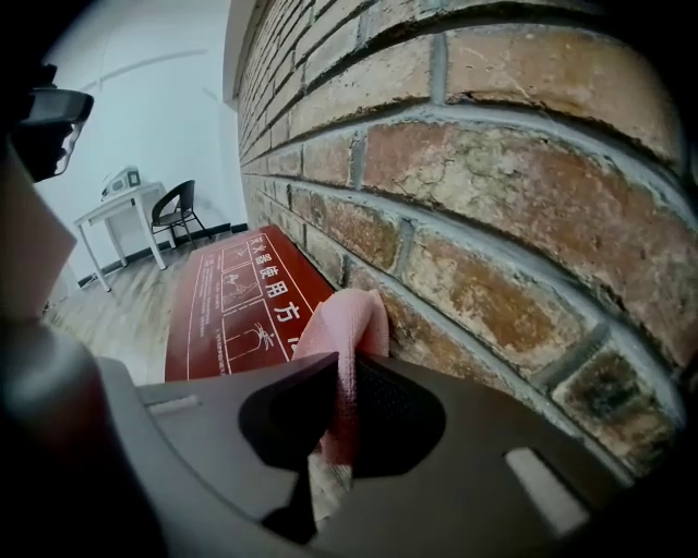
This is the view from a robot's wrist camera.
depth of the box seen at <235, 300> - 0.156 m
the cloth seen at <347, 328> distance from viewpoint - 0.109 m
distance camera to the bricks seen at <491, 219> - 0.058 m
